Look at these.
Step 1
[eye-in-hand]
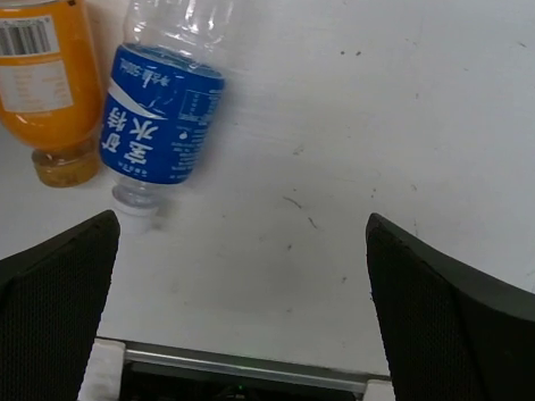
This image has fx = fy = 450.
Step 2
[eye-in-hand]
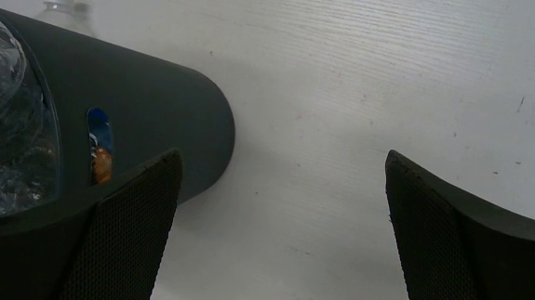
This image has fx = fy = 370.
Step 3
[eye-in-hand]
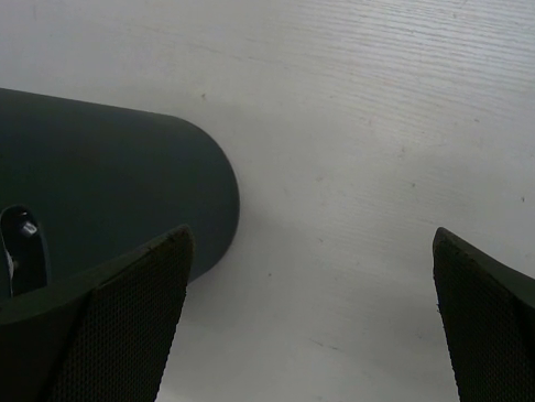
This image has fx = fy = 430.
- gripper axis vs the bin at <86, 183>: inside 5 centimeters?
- No.
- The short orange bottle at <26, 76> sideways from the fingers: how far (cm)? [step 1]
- 11.8 centimeters to the left.
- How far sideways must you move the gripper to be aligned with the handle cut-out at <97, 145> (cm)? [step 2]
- That's 10.8 centimeters to the left.
